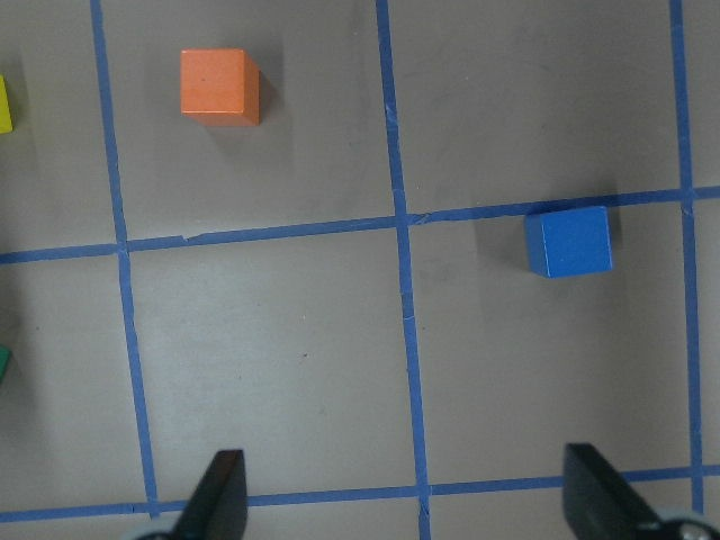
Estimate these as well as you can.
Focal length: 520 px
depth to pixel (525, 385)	45 centimetres
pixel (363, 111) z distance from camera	44 centimetres
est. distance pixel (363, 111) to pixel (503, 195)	14 centimetres
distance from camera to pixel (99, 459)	48 centimetres
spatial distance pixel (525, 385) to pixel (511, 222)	14 centimetres
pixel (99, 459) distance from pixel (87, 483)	3 centimetres
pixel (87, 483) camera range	48 centimetres
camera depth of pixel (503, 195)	44 centimetres
